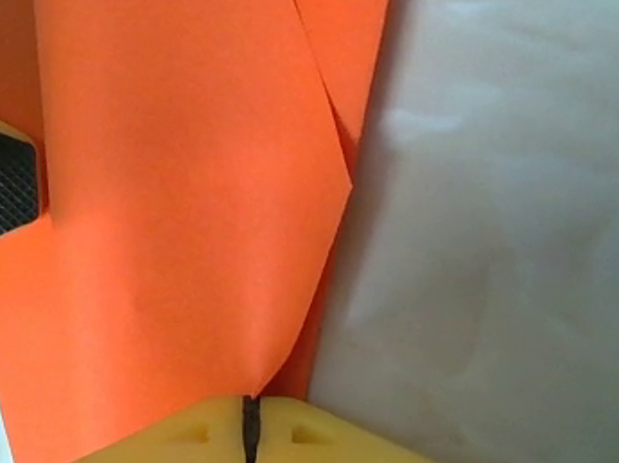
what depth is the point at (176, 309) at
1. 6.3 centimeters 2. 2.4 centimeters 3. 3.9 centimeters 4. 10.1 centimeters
4. 10.1 centimeters

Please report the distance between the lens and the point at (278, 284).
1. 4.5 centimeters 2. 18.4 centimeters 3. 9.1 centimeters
3. 9.1 centimeters

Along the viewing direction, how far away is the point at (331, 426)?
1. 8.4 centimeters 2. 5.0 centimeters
1. 8.4 centimeters

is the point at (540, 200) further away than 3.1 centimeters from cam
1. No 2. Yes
2. Yes

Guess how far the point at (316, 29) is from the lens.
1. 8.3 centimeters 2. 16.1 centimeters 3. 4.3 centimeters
1. 8.3 centimeters

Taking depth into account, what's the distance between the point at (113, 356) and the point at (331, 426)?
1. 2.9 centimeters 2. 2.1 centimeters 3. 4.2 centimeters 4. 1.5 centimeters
3. 4.2 centimeters

